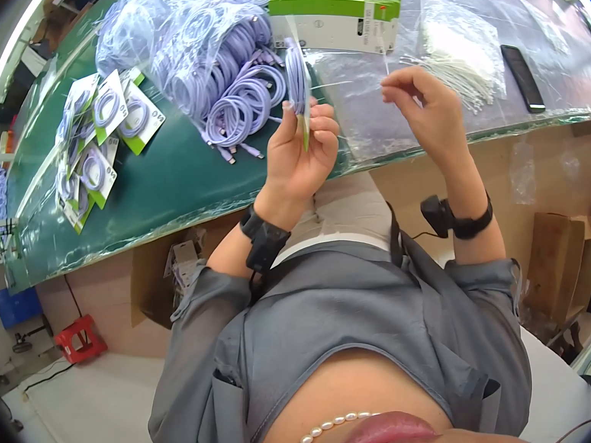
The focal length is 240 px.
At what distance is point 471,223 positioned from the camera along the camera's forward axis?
23.7 cm

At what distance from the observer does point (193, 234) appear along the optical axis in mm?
1018

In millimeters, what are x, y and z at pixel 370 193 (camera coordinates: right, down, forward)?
(165, -62, 494)

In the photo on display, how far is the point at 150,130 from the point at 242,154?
0.22m

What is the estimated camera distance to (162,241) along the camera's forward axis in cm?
90.5

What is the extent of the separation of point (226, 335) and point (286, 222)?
0.529ft

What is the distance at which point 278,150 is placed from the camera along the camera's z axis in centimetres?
27.1

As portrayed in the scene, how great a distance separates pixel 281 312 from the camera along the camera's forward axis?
22.6cm

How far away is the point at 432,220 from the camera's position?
11.65 inches

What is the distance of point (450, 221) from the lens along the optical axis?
0.875ft

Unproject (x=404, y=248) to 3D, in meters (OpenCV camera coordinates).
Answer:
(0.238, 0.059, 0.473)

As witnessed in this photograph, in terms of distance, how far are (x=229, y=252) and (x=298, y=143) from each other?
18.0cm

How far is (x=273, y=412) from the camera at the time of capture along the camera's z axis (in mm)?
140

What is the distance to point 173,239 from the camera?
37.91 inches

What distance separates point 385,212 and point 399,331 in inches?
13.29

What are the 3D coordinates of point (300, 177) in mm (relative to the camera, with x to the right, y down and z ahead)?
(6, -53, 275)
